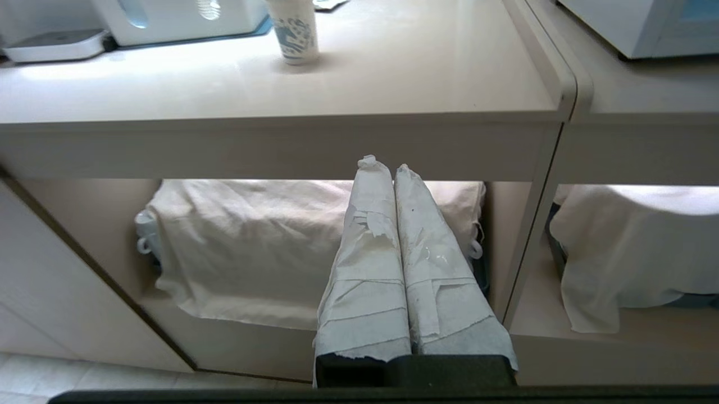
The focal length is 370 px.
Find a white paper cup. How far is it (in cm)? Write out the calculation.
Position in the image: (303, 35)
Opposite edges: (275, 33), (316, 28)
Size in the image = √((316 − 275)² + (33 − 28)²) = 41 px
Physical size ≈ 5.7 cm
Depth = focal length × physical size ÷ size in the image = 370 × 5.7 ÷ 41 = 51.4 cm
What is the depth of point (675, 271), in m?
0.641
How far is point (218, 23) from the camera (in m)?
0.658
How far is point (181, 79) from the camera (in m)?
0.546
